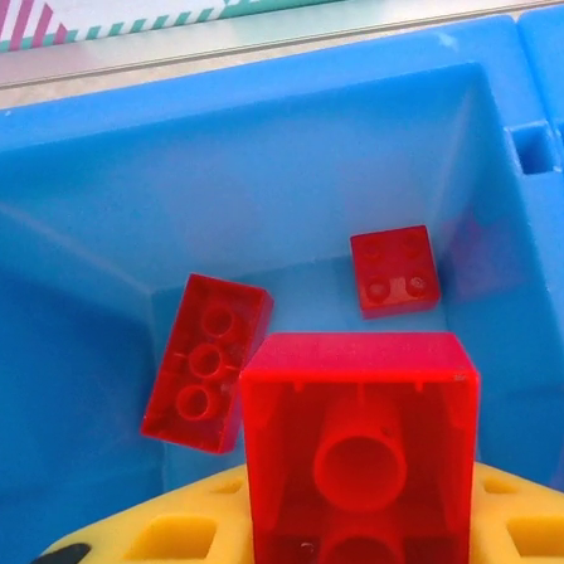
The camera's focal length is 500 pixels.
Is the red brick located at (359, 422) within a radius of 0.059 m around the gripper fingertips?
yes

